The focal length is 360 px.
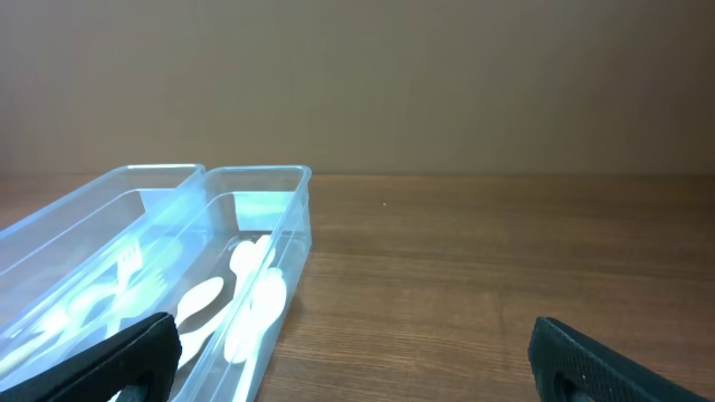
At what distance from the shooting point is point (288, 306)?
363mm

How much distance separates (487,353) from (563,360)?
0.248 metres

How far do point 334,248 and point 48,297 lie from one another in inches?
12.04

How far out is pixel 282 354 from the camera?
1.031 ft

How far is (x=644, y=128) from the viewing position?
1.778 ft

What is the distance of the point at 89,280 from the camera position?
41.6 cm

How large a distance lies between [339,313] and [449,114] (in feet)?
1.220

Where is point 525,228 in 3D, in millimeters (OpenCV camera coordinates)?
(219, 37, 462)

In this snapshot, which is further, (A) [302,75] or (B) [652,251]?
(A) [302,75]

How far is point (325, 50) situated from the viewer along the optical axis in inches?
21.82

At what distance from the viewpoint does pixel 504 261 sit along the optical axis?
1.330 feet

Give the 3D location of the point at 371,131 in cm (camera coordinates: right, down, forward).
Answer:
(2.9, -11.5, 61.0)

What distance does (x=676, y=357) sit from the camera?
0.939 feet

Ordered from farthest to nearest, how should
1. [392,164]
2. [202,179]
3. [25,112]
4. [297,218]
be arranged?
[25,112]
[392,164]
[202,179]
[297,218]

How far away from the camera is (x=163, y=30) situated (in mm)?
576

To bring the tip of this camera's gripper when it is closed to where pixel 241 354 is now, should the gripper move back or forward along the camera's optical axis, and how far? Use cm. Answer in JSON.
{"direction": "forward", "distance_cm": 16.6}

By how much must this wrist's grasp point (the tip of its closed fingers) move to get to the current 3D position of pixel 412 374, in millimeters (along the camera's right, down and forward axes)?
(47, 105, 194)

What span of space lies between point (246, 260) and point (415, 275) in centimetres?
19.2

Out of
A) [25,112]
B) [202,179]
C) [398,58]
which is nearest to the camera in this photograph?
[202,179]

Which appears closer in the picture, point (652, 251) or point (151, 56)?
point (652, 251)

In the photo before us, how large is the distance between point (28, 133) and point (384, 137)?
715 mm

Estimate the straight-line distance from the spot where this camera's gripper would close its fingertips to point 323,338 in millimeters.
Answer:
250

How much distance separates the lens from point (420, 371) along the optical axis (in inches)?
11.42

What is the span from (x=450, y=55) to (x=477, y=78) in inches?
2.13

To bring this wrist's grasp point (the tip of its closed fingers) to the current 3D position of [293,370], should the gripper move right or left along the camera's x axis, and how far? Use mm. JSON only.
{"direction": "left", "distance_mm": 50}

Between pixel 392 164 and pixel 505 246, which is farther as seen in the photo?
pixel 392 164

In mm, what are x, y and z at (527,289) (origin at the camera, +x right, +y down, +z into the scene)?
(176, 91, 365)
